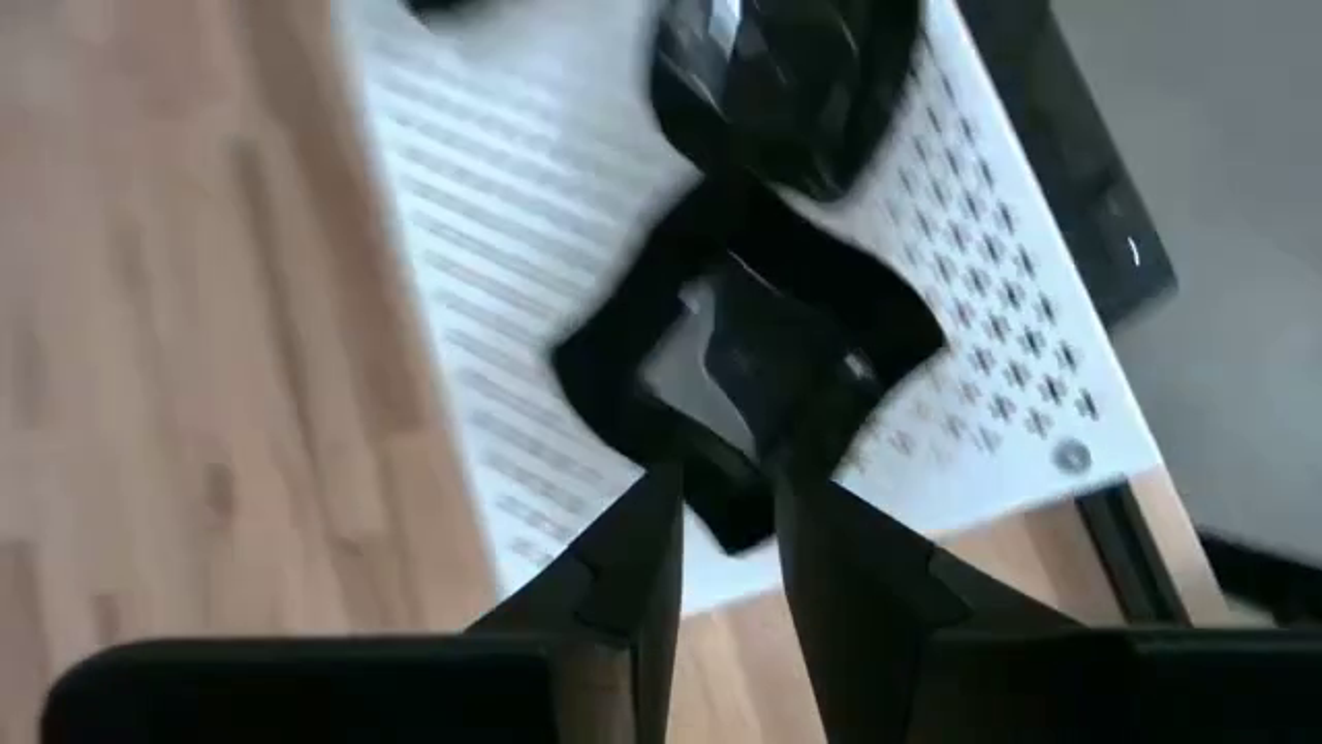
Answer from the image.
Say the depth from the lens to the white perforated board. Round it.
approximately 25 cm
